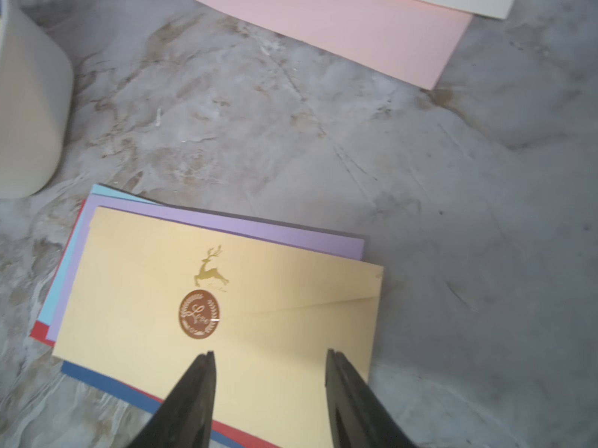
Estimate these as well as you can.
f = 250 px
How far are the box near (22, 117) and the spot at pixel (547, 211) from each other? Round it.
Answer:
36 centimeters
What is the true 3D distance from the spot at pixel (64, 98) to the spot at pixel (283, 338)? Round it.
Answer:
27 centimeters
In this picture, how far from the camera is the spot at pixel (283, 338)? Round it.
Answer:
16 centimeters
